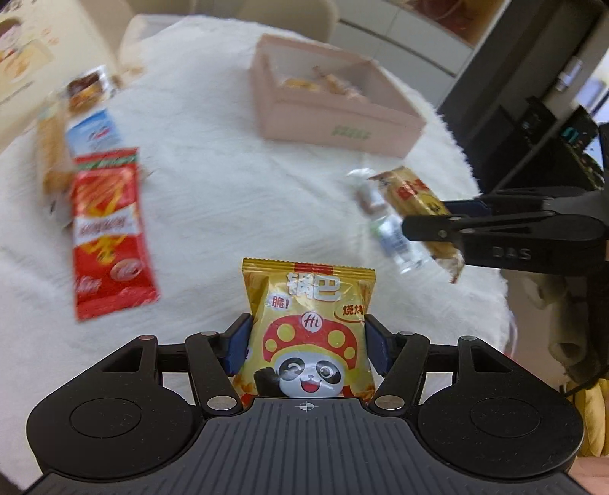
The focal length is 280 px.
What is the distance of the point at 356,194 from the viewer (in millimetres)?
288

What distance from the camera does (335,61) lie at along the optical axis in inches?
15.44

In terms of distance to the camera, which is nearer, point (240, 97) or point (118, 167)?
point (118, 167)

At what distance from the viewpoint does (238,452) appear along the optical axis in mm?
45

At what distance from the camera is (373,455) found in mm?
44

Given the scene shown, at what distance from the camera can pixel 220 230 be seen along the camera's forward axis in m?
0.22

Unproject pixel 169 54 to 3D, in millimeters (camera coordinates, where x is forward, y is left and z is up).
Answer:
(347, 225, 327)

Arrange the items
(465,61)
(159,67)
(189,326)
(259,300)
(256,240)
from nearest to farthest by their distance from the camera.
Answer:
(259,300) < (189,326) < (256,240) < (159,67) < (465,61)

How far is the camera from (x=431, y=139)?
0.44 metres

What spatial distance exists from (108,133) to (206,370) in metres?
0.27

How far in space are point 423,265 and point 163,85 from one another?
38.6cm

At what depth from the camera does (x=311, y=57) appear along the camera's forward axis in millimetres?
378

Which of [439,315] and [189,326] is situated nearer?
[189,326]

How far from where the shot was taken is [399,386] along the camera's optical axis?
0.218 feet

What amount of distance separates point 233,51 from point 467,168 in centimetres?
46.6

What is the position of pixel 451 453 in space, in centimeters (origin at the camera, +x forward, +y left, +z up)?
(4.1, -2.9, -4.0)

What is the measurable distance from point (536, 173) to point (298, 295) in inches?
91.54

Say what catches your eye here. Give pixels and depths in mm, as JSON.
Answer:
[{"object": "table", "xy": [254, 203], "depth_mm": 241}, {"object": "yellow panda snack bag", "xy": [308, 328], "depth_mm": 130}]
